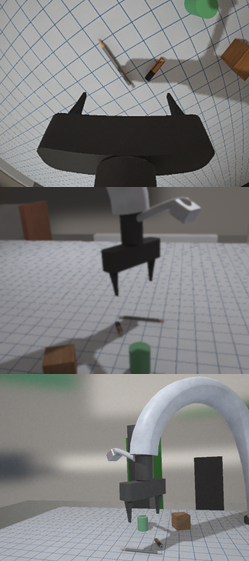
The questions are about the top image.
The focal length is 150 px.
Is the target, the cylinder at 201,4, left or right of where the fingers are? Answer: Right.
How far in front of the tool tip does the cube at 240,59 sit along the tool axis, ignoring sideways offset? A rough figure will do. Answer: About 4 cm.
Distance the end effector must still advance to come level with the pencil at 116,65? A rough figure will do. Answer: About 8 cm.
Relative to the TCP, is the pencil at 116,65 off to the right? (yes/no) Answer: No.
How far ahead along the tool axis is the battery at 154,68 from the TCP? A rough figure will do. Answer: About 7 cm.
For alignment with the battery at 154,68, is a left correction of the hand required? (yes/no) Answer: No.
